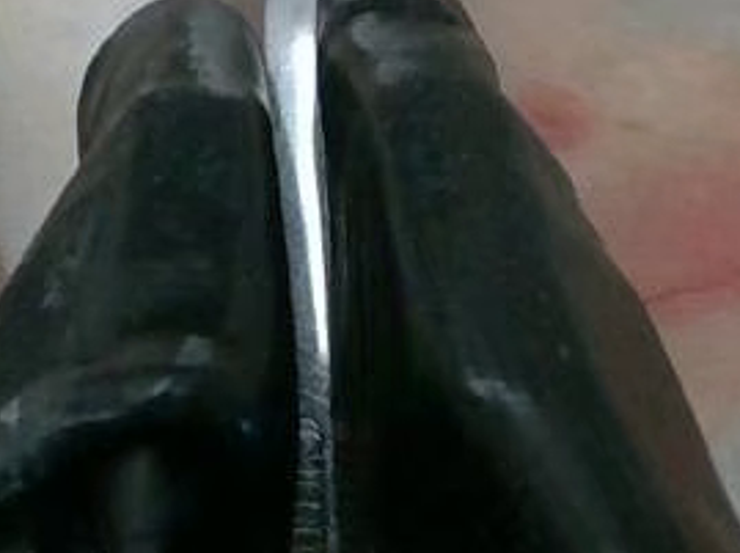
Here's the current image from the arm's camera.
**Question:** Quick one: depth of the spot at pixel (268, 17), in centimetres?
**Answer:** Roughly 11.2 cm from the viewpoint.

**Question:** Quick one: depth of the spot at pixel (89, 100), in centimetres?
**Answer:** Roughly 9.4 cm from the viewpoint.

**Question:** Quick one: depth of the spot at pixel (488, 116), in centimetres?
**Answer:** Roughly 7.6 cm from the viewpoint.

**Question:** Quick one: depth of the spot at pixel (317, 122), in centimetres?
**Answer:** Roughly 9.7 cm from the viewpoint.

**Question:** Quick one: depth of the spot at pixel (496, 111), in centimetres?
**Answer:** Roughly 7.8 cm from the viewpoint.

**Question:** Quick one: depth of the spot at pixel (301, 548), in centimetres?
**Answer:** Roughly 7.8 cm from the viewpoint.

